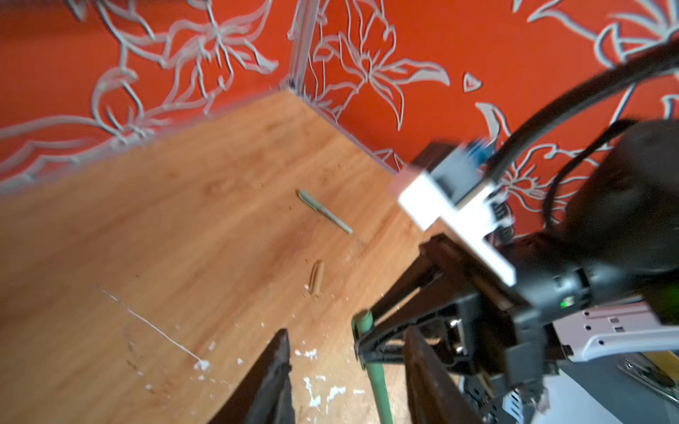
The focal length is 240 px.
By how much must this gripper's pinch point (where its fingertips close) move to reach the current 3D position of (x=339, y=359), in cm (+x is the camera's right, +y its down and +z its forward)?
(-0.8, 17.9, 28.1)

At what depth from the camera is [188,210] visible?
0.419 m

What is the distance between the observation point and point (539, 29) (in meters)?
0.431

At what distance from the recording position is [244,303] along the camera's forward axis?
1.218 ft

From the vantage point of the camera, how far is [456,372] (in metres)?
0.166

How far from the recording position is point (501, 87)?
19.82 inches

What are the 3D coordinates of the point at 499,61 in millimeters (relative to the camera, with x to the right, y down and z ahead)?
(313, -270, 484)

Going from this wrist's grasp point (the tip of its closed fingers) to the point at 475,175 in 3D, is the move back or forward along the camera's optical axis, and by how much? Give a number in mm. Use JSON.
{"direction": "forward", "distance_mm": 43}

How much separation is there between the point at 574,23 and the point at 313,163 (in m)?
0.537

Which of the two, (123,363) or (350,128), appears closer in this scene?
(123,363)

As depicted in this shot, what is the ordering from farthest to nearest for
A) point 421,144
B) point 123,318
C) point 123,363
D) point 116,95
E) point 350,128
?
point 350,128 > point 421,144 > point 116,95 > point 123,318 > point 123,363

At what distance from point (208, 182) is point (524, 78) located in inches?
25.76

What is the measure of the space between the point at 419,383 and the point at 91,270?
0.454 m

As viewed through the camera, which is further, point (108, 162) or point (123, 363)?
point (108, 162)

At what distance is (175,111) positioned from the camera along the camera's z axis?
50.9 centimetres

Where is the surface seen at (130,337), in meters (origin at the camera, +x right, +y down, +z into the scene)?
(-0.277, 0.162, 0.307)

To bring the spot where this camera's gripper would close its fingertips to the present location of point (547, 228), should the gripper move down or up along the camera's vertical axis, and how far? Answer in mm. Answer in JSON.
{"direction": "up", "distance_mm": 32}

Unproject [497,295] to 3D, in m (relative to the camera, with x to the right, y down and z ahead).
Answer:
(0.090, 0.051, 0.142)

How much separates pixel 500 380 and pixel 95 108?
2.029 feet

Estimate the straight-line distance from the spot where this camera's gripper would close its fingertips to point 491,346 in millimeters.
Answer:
109

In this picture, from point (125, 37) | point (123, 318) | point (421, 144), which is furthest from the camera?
point (421, 144)

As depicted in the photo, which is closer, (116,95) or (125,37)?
(125,37)

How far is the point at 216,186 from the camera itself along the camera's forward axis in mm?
461

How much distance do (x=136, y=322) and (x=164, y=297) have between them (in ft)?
0.126

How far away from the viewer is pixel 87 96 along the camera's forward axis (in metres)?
0.378

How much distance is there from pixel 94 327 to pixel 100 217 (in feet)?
0.508

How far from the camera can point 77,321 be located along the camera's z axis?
11.74 inches
